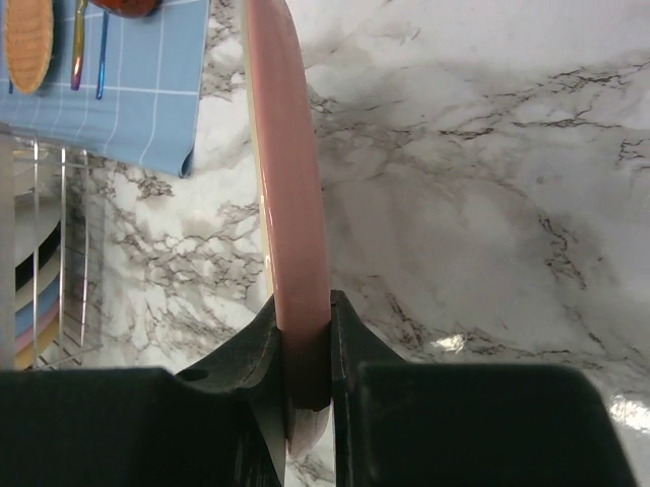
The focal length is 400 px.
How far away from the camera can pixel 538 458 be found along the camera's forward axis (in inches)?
1.17

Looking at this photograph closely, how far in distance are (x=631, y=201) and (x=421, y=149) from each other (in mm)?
110

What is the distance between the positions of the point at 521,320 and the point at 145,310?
395mm

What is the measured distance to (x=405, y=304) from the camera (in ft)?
0.843

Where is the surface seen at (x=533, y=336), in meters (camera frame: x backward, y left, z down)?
(-0.212, -0.110, 0.049)

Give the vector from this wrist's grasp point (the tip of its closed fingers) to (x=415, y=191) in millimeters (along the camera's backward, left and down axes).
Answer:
(-97, -60, -53)

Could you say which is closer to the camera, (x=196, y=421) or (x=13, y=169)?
(x=196, y=421)

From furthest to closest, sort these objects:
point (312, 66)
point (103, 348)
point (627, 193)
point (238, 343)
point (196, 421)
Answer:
point (103, 348)
point (312, 66)
point (627, 193)
point (238, 343)
point (196, 421)

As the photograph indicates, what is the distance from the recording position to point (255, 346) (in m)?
0.092

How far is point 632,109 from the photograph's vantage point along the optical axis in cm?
18.1

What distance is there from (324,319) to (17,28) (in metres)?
0.756

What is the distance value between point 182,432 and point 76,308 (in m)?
0.625

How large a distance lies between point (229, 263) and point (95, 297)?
28.5cm

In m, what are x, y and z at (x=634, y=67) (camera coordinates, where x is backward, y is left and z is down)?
(-0.180, -0.140, -0.082)

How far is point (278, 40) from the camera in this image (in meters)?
0.101

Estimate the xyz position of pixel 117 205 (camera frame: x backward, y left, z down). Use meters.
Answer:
(-0.477, 0.254, -0.048)

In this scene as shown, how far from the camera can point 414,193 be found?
0.809 feet

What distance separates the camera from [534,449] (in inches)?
1.18

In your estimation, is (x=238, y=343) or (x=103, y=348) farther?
(x=103, y=348)

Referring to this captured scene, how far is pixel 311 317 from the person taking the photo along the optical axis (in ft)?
0.340

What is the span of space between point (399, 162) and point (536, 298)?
0.112 metres

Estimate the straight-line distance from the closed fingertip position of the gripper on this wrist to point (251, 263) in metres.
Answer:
0.202

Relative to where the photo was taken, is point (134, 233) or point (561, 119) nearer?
point (561, 119)

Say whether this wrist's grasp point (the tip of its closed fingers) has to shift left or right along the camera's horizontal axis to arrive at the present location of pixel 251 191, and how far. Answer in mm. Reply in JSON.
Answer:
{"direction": "left", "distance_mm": 58}

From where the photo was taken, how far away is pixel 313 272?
10.2cm

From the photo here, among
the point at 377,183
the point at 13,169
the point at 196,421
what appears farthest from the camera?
the point at 13,169

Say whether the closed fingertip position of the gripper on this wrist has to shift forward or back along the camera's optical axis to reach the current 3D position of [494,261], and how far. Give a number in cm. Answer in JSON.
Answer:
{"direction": "forward", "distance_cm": 7.2}
